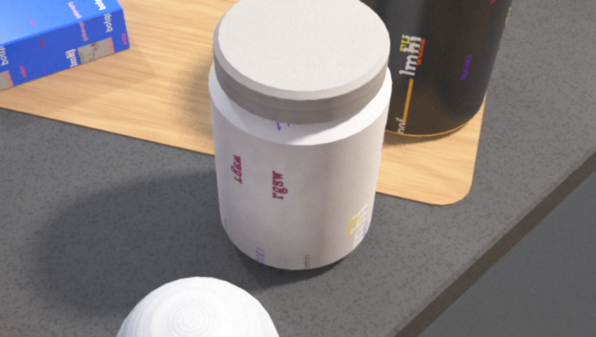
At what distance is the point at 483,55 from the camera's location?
1.081ft

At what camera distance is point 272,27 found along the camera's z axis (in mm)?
256

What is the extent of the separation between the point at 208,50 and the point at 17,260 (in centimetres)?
15.1

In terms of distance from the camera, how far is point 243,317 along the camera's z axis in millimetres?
239

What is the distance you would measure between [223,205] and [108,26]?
13.7 cm

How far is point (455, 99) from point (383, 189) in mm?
53

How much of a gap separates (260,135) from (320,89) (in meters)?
0.027

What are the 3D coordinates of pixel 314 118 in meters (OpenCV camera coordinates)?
(0.005, -0.016, 0.242)

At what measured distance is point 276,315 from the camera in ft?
0.977

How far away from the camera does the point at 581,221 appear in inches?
55.47

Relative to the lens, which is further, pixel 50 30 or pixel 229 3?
pixel 229 3

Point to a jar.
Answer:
(299, 126)

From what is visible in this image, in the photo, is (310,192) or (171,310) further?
(310,192)

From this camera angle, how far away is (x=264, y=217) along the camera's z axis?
11.08 inches

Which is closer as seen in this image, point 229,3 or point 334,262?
point 334,262

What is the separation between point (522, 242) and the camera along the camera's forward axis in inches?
54.10

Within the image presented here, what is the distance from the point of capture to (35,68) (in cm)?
37.8

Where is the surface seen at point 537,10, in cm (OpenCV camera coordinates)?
(13.8, -9.1, 43.2)
